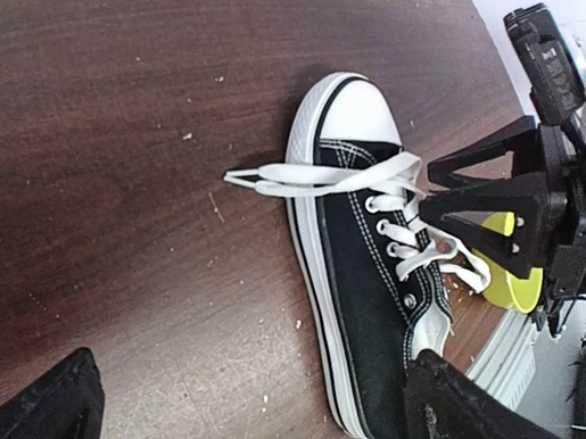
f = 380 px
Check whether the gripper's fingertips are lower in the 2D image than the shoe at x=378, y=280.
Yes.

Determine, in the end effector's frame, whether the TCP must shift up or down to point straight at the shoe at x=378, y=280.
It's down.

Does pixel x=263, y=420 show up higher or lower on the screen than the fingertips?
In the image, pixel x=263, y=420 appears lower than the fingertips.

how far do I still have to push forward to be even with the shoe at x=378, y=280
109 mm.

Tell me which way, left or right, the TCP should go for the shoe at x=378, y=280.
That's right.

